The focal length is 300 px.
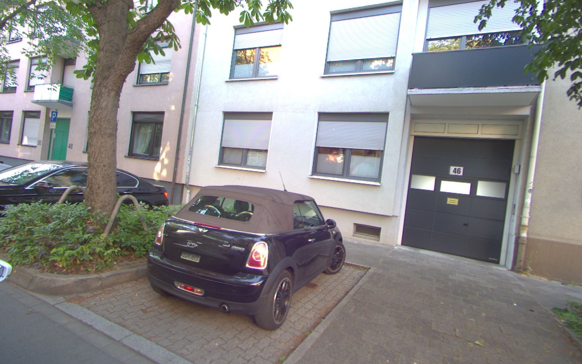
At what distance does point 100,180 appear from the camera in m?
4.23

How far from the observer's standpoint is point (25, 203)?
498cm

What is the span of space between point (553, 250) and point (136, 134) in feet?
48.9

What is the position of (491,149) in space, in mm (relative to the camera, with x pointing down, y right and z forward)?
(-997, 5127, 7698)

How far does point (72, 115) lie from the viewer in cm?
1507

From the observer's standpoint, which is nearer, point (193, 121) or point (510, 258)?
point (510, 258)

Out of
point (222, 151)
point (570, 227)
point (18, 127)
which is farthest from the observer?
point (18, 127)

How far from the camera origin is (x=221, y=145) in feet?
35.5

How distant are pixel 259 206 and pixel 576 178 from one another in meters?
7.23

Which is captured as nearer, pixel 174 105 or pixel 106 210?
pixel 106 210

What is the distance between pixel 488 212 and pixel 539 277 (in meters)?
1.74

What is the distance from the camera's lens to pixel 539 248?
21.5ft

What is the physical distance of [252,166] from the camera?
10.3 meters

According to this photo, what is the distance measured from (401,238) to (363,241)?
3.64 ft

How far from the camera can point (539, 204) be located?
6743mm

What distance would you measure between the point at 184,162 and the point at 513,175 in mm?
10476

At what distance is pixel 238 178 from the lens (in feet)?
34.0

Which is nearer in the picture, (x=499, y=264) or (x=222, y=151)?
(x=499, y=264)

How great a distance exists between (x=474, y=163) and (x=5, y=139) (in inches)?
1001

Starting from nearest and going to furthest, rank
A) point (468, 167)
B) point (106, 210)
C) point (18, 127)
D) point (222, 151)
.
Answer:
point (106, 210)
point (468, 167)
point (222, 151)
point (18, 127)

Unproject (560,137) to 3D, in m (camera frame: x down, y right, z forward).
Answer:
(-1.11, 5.94, 6.63)

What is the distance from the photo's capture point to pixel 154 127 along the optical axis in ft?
49.0

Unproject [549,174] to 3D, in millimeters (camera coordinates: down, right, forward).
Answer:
(-332, 5737, 6677)
